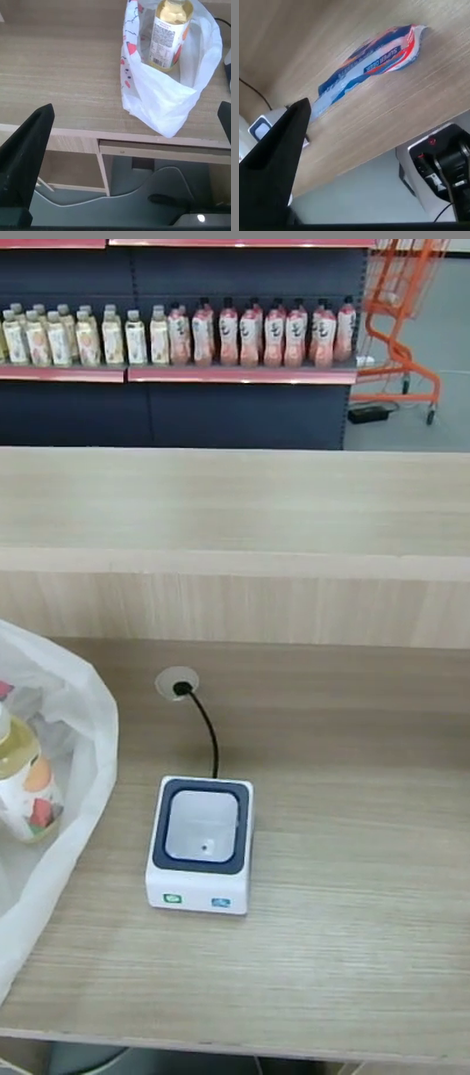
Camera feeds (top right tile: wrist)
In the real scene, the point at (277, 68) and the point at (409, 135) are separated by 32.5 cm, point to point.
In camera coordinates, the point at (339, 17) has a depth of 36.1 cm.
In camera coordinates, the point at (405, 15) has a depth of 30.3 cm.
Straight-line distance, the point at (354, 96) to the point at (297, 29): 17.4 cm.
Relative to the camera, the point at (354, 96) sits at a depth of 39.8 cm.
The image puts the point at (424, 90) at a depth of 32.6 cm.
